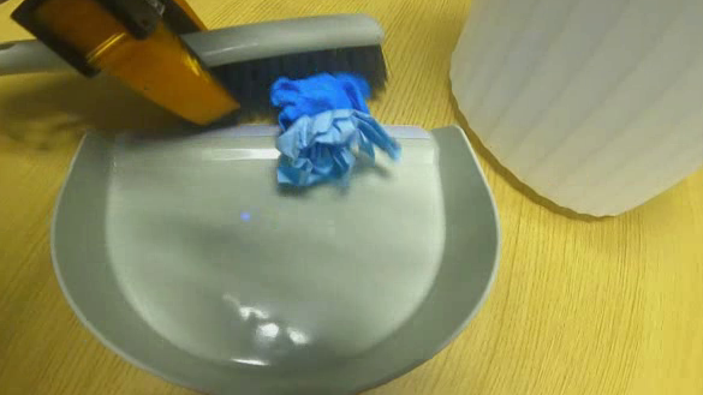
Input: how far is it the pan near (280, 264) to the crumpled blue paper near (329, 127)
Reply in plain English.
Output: They're about 0.081 m apart.
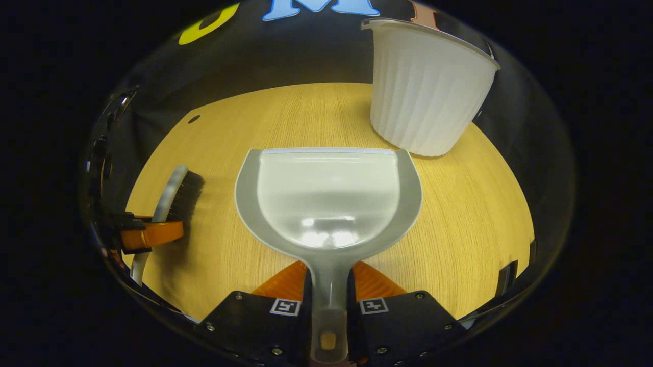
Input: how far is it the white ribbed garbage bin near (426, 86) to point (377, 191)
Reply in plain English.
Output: They're about 0.172 m apart.
